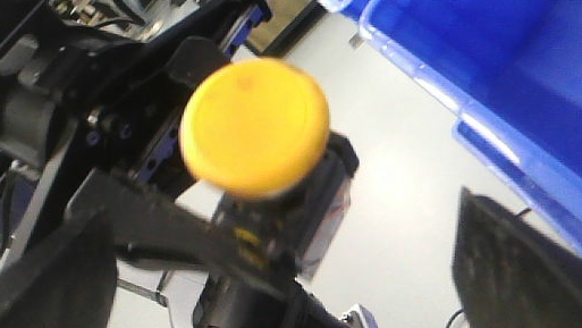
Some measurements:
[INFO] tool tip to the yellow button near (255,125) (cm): 3.4
